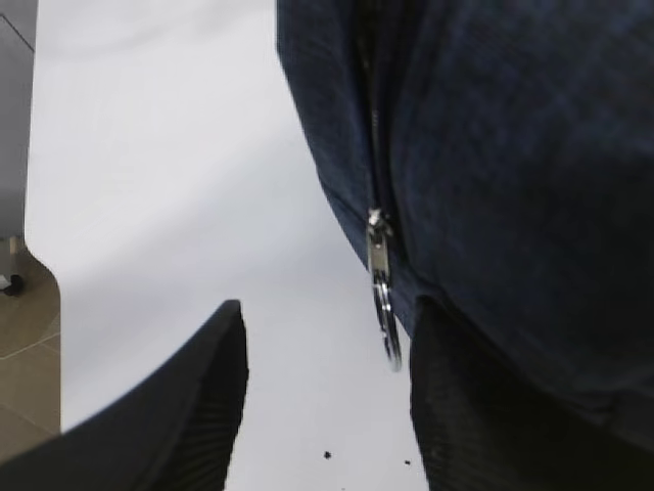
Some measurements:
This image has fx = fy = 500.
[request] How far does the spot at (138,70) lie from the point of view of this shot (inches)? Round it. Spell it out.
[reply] sixteen inches
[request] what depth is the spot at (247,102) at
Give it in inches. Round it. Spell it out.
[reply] thirteen inches
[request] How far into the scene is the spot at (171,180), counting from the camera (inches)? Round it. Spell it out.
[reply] twelve inches
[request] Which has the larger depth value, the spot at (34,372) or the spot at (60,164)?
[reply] the spot at (34,372)
